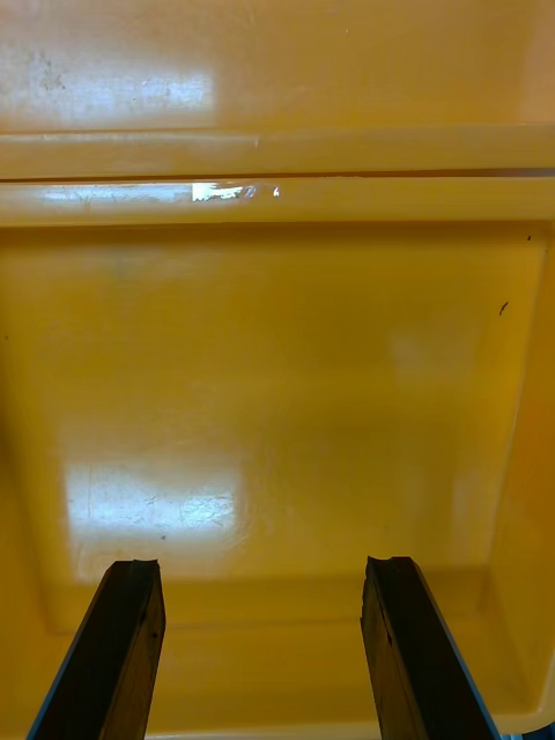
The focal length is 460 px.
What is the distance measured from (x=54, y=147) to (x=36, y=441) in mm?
174

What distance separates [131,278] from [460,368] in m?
0.188

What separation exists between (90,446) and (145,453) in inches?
1.25

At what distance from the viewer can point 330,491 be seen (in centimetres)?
28.2

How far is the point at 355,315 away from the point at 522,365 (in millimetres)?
103

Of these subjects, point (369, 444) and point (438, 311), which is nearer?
point (438, 311)

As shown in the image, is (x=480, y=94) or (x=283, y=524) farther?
(x=283, y=524)

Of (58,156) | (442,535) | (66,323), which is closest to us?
(58,156)

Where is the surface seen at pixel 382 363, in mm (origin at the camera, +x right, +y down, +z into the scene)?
(65, 3, 256)

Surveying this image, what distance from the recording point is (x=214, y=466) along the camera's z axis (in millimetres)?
273

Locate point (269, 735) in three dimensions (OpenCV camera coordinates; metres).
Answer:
(0.002, 0.220, 0.262)

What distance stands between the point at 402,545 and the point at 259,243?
0.215 metres

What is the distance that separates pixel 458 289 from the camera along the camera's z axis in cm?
24.3

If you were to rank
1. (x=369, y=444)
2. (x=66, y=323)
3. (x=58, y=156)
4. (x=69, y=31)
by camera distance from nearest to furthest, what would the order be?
(x=58, y=156), (x=69, y=31), (x=66, y=323), (x=369, y=444)

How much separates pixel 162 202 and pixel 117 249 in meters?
0.075

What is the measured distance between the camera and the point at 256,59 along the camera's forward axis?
0.673 ft

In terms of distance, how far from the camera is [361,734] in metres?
0.263

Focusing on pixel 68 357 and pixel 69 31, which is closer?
pixel 69 31

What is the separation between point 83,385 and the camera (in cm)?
25.3

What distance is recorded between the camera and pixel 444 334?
0.251m

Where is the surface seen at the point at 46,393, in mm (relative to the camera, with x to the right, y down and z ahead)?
(-124, 20, 254)

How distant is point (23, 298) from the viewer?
236 mm

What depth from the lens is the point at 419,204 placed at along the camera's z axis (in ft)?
0.547
